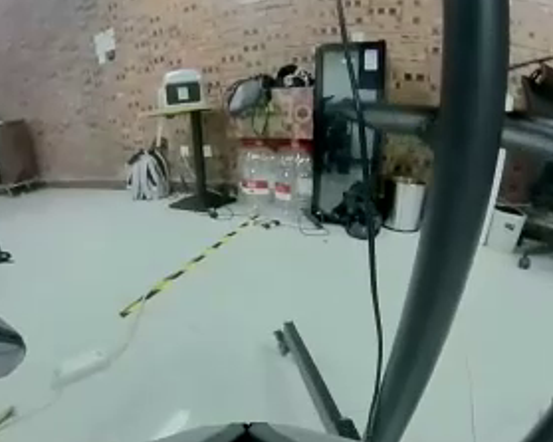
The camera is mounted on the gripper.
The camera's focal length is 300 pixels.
> How far into the scene is the surface at (54, 296), counting from the camera?
About 1.0 m.
> How far away does the surface at (266, 60) sit from the point where this was shot?
About 2.2 m.
> The surface at (268, 82) is it farther from camera than the surface at (470, 215)? Yes or no?
Yes.
> For the surface at (213, 211) and the surface at (488, 320), whose distance to the camera is larger?
The surface at (213, 211).
> Give me the depth of the surface at (391, 205).
About 1.8 m.
> Say how far the surface at (266, 60) is from the surface at (391, 205).
About 1.4 m.
> How distant is the surface at (54, 296) from the surface at (268, 82)?
About 1.7 m.
